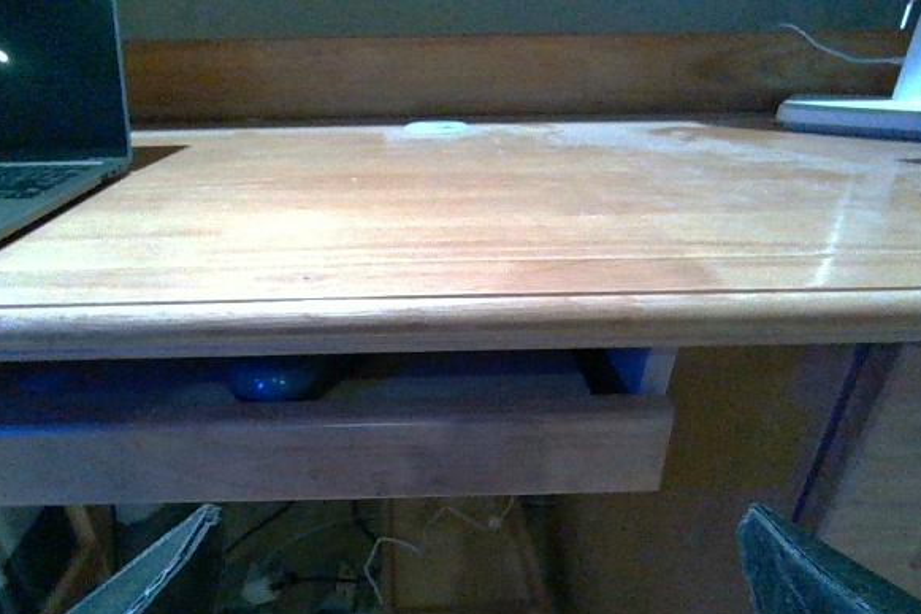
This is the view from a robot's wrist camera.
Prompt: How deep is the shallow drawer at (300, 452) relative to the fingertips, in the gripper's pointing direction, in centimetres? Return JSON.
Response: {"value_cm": 17.5}

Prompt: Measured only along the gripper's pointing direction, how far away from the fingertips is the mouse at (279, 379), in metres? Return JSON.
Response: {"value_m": 0.186}

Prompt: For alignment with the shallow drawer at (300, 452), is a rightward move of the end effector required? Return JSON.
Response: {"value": false}

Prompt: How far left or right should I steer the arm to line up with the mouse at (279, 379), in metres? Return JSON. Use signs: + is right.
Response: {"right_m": -0.078}

